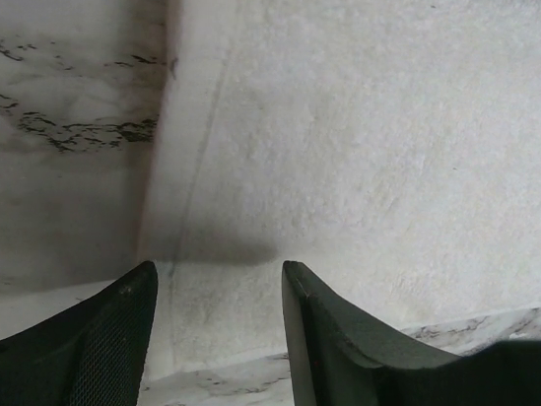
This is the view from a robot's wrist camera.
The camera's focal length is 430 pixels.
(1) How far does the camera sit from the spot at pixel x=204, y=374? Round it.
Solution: 19cm or so.
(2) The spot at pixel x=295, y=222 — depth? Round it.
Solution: The camera is 16cm from the spot at pixel x=295, y=222.
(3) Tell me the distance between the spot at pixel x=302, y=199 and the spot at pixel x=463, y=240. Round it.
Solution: It's about 9cm.
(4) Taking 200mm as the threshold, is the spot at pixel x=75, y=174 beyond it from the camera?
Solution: No
